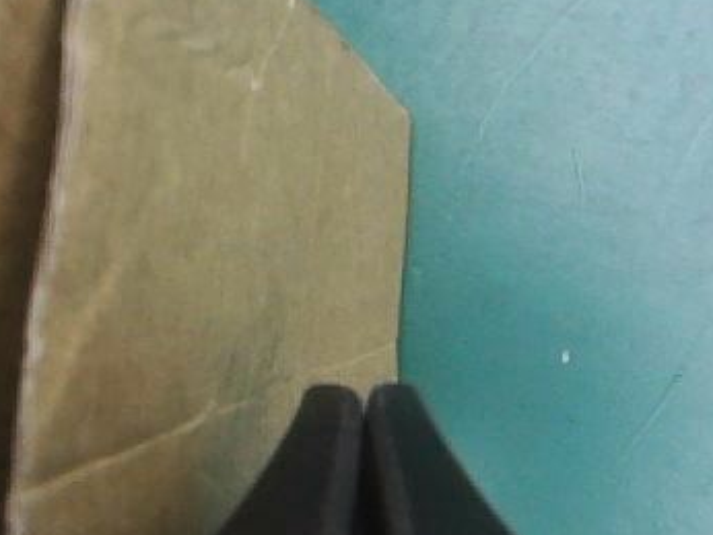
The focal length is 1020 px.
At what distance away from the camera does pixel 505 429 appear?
25.5 centimetres

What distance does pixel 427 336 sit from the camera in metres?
0.258

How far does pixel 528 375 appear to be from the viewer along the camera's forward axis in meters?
0.254

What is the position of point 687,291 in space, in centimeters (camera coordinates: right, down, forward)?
(8.0, 0.6, 24.7)

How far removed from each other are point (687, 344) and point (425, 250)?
67mm

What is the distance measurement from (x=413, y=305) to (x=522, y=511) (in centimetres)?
5.6

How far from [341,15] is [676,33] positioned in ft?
0.273

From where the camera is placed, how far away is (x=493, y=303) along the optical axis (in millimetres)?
255

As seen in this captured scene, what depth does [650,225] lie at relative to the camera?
0.248 metres

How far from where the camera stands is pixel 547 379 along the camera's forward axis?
25.3 centimetres

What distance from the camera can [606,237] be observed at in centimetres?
25.0

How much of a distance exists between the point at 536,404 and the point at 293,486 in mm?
167

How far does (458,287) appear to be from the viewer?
10.09 inches

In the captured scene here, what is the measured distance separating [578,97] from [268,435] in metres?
0.135

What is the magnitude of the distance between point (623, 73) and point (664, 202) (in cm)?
3.3

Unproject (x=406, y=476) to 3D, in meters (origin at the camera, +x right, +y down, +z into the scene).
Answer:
(0.005, 0.019, 0.097)

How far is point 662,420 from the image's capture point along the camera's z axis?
24.9 cm

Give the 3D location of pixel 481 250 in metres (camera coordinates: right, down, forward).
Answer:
(0.031, -0.004, 0.255)
